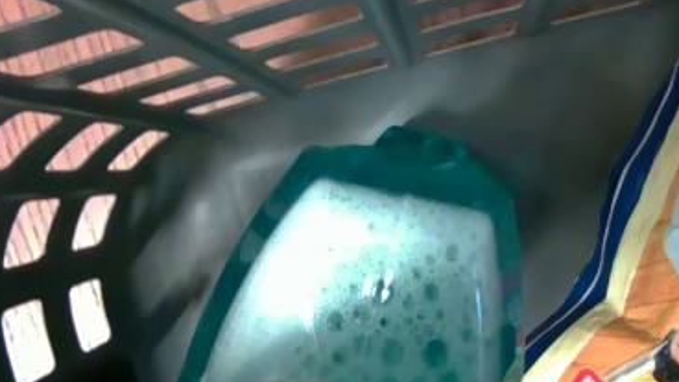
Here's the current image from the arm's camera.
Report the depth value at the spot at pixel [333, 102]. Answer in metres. 0.186
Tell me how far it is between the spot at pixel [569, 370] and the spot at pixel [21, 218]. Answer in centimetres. 14.8
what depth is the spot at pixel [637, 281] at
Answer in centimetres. 15.3
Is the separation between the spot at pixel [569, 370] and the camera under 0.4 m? Yes
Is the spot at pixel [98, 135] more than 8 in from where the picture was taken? No
